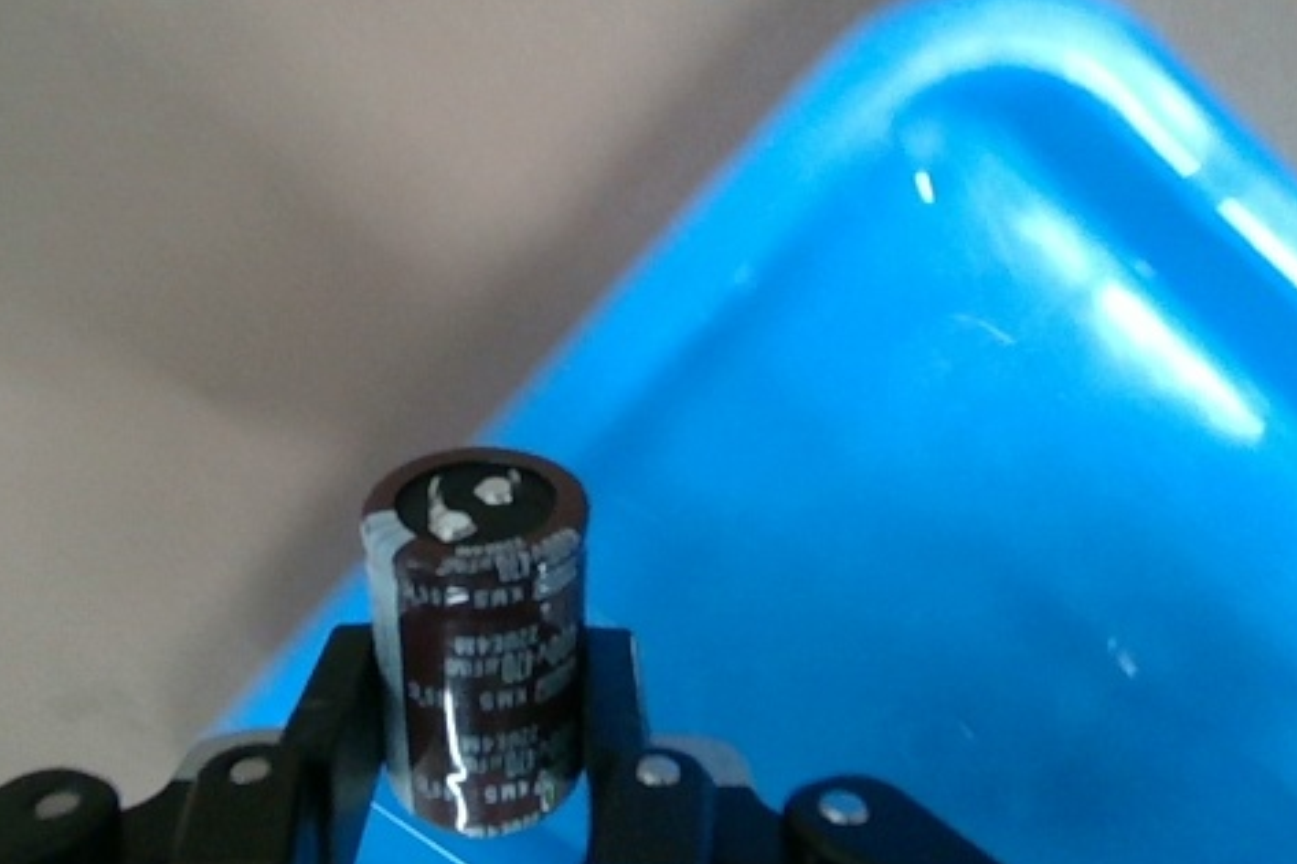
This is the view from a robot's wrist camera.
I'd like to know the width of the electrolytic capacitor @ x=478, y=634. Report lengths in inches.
It measures about 1.1in.
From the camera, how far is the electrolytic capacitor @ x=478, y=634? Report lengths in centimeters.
It's roughly 13.5cm from the lens.
